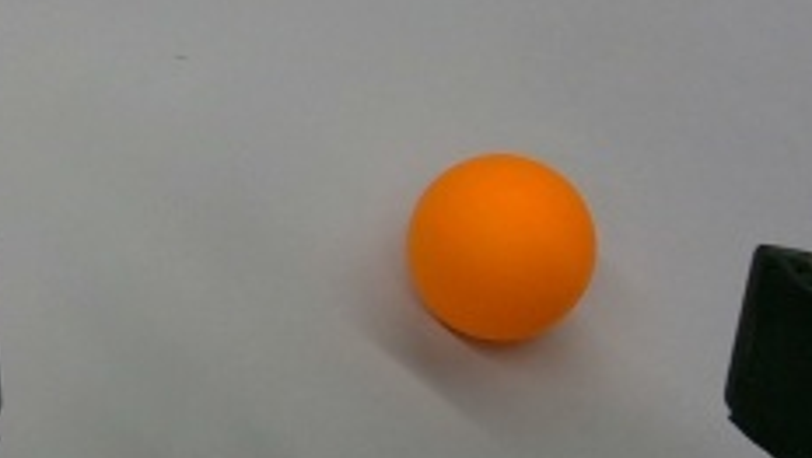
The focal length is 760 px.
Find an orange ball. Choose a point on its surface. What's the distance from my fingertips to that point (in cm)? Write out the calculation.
Where the fingertips would meet: at (356, 267), depth ≈ 11.2 cm
Orange ball: at (502, 242), depth ≈ 15.1 cm
Forward = object depth − fingertip depth = 15.1 − 11.2 = 3.9 cm
Right of the fingertips ≈ 3.2 cm
Down from the fingertips ≈ -0.2 cm
Distance = √(forward² + right² + down²) = √(3.9² + 3.2² + (-0.2)²) = 5.0 cm
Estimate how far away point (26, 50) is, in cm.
21.8
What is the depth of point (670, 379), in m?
0.174
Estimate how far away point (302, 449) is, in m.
0.159
